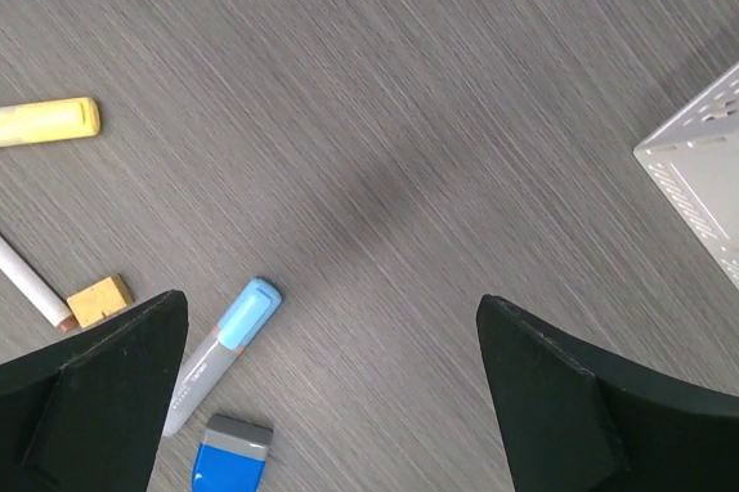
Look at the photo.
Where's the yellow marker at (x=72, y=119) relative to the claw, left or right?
Left.

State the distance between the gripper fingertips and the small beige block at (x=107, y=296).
Around 21.7 cm.

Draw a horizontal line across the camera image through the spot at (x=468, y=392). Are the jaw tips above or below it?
Above.

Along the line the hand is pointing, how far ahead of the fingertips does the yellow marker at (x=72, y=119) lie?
Around 16.7 cm.

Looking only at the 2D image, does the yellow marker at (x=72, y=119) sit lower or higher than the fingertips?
Higher.

